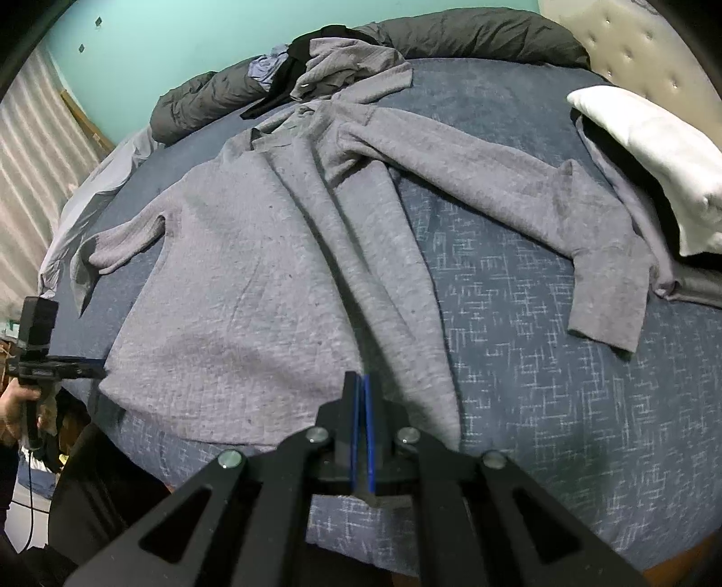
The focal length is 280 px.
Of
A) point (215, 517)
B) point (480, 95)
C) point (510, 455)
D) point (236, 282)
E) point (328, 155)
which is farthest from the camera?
point (480, 95)

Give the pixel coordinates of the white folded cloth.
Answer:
(650, 149)

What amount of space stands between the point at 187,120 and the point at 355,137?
1.023 metres

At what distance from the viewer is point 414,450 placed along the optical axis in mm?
73

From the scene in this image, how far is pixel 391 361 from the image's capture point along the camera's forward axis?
18.4cm

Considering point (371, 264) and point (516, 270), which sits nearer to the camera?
point (516, 270)

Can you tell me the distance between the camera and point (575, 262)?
0.169 metres

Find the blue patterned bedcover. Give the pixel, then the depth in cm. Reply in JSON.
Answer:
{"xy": [563, 361], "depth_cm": 14.8}

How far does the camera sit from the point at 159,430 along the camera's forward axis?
0.681 feet

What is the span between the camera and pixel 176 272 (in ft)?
1.065

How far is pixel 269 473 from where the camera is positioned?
0.062m

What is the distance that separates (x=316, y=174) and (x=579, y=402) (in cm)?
36.0

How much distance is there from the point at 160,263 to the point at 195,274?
123 millimetres

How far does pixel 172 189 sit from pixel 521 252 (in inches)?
25.05

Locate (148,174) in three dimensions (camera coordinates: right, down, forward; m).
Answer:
(-0.844, -0.535, 0.763)

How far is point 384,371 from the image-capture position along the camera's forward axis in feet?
0.597

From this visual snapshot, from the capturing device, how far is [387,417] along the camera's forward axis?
3.65 inches

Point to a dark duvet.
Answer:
(451, 35)

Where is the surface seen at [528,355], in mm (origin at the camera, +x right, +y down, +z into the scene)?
(112, 31, 160)

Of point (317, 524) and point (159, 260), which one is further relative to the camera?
point (159, 260)
